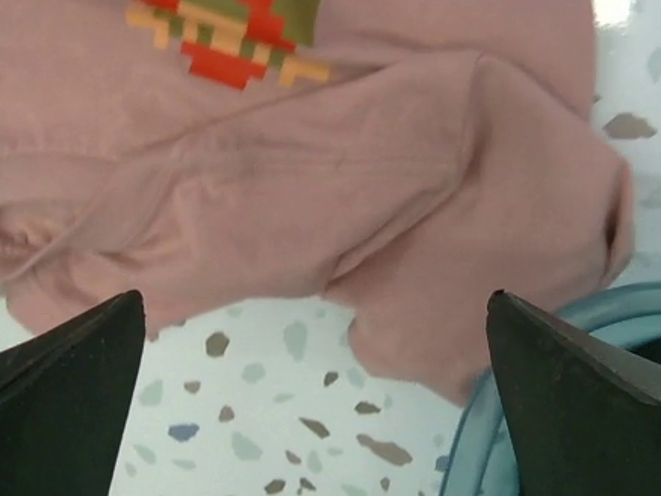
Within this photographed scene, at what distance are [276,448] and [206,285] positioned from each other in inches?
4.42

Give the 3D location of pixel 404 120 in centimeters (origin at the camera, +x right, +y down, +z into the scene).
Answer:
(3.0, -5.1, 23.9)

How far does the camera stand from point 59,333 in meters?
0.112

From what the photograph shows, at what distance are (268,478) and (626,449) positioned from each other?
28.6cm

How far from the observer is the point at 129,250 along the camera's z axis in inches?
11.75

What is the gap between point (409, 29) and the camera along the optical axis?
26.1 cm

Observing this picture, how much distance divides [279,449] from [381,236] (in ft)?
0.486

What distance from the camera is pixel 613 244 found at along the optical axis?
23.9 cm

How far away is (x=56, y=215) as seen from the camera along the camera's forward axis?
30.3 centimetres

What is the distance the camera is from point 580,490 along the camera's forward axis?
0.324 ft

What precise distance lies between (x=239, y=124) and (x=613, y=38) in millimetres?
165

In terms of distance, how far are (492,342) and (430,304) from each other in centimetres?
11.9

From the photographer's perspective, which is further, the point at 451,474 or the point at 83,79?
the point at 83,79

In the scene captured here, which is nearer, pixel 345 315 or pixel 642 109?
pixel 642 109

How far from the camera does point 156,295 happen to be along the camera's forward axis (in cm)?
29.6

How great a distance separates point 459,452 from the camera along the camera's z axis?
22.9 centimetres

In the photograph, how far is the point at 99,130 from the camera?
0.286m

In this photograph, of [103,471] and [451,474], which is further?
[451,474]

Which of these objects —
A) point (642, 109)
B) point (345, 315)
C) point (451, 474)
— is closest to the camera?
point (451, 474)

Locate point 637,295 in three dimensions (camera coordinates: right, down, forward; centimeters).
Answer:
(13.8, 2.1, 26.9)

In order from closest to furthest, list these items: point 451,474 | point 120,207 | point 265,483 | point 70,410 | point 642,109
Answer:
point 70,410 < point 451,474 < point 642,109 < point 120,207 < point 265,483

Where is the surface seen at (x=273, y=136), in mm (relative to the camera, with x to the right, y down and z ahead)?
(-25, -49, 260)

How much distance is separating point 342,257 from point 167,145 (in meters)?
0.096
